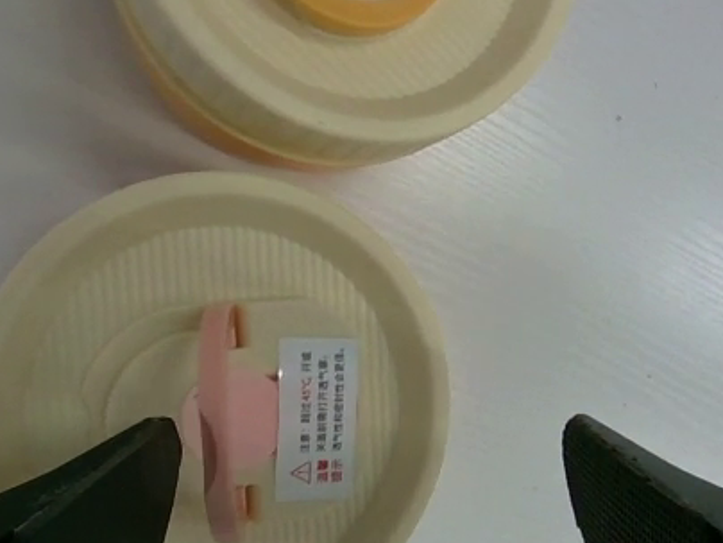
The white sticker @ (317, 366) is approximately 0.7 inches in width.
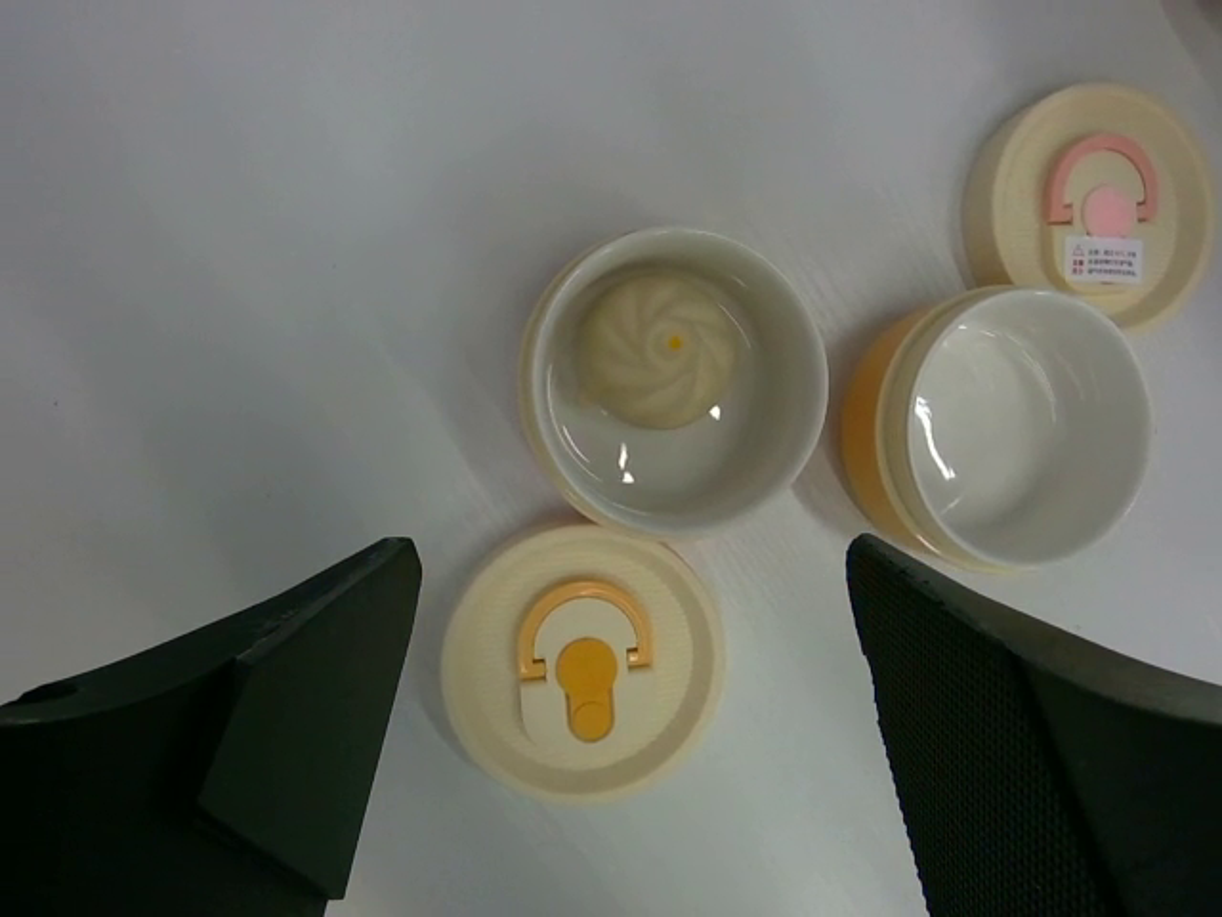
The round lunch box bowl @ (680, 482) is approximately 4.3 inches in width.
